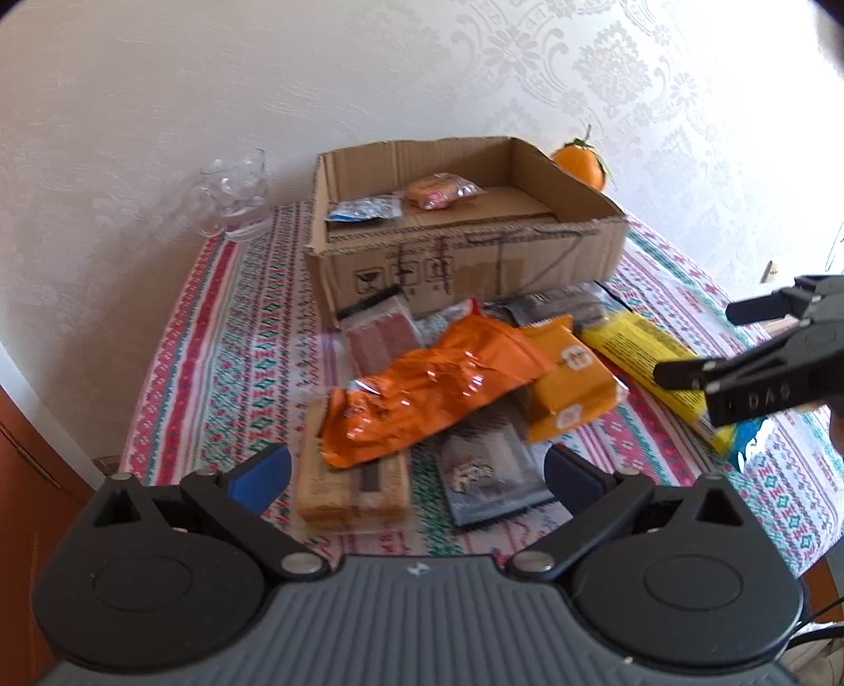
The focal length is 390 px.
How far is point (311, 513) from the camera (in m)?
0.17
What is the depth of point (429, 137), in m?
0.45
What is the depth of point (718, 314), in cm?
28.7
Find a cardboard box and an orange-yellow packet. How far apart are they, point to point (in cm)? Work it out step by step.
Cardboard box: pixel (540, 229), depth ≈ 25.5 cm
Orange-yellow packet: pixel (481, 358), depth ≈ 21.5 cm
Difference in the image plane ≈ 10.3 cm
Depth difference = 25.5 - 21.5 = 4.0 cm
Straight-line distance = sqrt(difference in the image plane^2 + depth difference^2) = sqrt(10.3^2 + 4.0^2) = 11.0 cm
